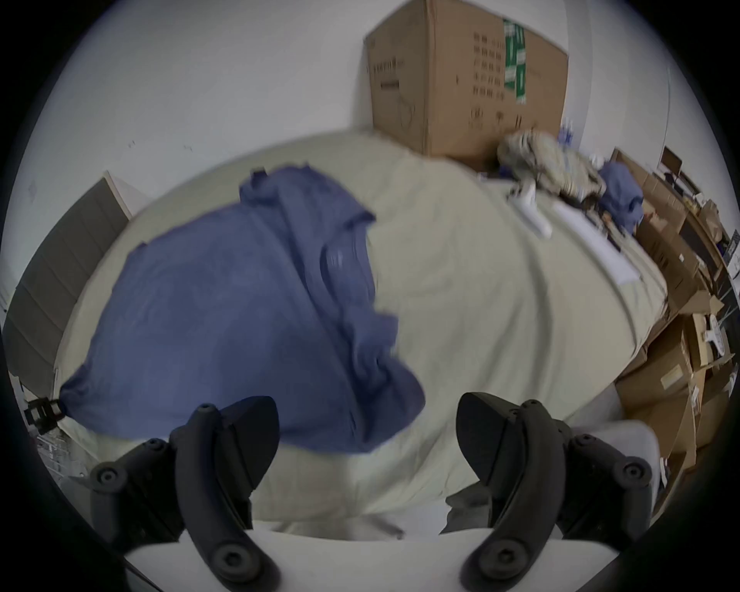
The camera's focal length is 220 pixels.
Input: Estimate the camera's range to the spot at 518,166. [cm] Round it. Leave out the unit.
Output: 39
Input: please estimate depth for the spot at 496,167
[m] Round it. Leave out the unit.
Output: 0.46
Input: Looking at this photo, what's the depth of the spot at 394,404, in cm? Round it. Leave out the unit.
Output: 15
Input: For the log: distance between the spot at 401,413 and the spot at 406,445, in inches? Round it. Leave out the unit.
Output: 1
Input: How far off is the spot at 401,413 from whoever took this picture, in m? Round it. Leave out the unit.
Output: 0.14
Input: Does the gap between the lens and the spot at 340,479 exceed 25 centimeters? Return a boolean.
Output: false
